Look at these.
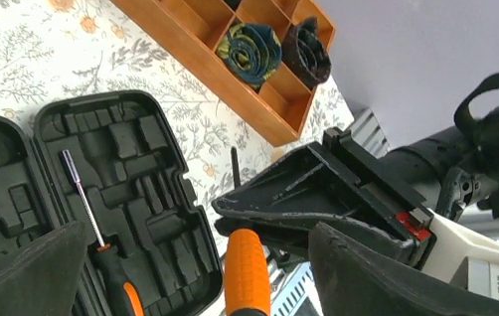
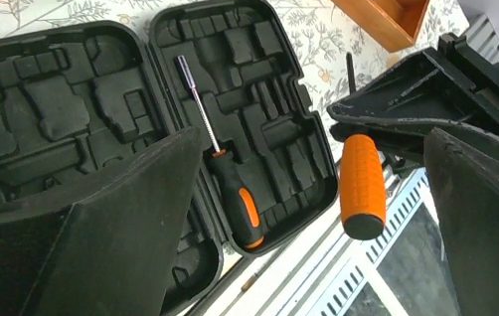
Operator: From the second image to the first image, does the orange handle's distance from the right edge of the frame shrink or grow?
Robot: Grow.
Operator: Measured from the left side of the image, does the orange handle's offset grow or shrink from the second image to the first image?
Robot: Shrink.
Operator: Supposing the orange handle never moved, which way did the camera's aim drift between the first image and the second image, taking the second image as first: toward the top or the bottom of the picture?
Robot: The top.
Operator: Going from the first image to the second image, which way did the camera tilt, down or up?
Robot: Down.
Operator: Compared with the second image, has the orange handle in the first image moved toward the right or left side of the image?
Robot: Left.
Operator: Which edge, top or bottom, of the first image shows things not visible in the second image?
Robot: Top.
